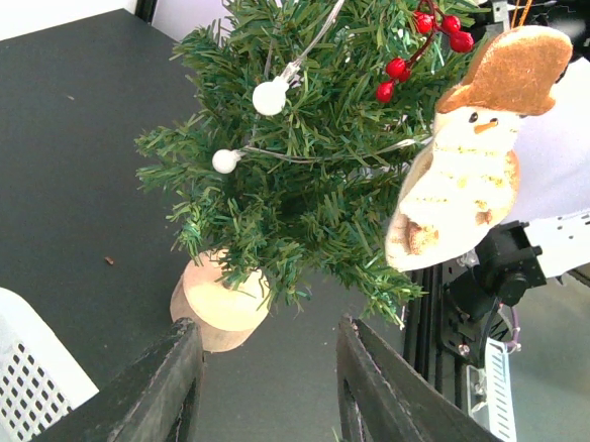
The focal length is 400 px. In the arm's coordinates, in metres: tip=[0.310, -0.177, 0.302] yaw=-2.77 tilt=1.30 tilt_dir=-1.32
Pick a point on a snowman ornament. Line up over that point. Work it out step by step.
Snowman ornament: pixel (466, 176)
Spot straight below the gripper: below the image
Error right in the image ≈ 0.089 m
Error up in the image ≈ 0.092 m
Image right, in the arm's axes = (cos(yaw), sin(yaw)) = (cos(-2.77), sin(-2.77)) = (-0.932, -0.363)
Image up, in the arm's axes = (-sin(yaw), cos(yaw)) = (0.363, -0.932)
Move = error right * image right + error up * image up = 0.089 * (-0.932, -0.363) + 0.092 * (0.363, -0.932) = (-0.050, -0.118) m
Target = tip + move = (0.310, -0.177) + (-0.050, -0.118) = (0.260, -0.295) m
Distance to move = sqrt((-0.050)^2 + (-0.118)^2) = 0.128 m
Lined up to begin with (within 0.02 m)? 0.128 >= 0.02, so no
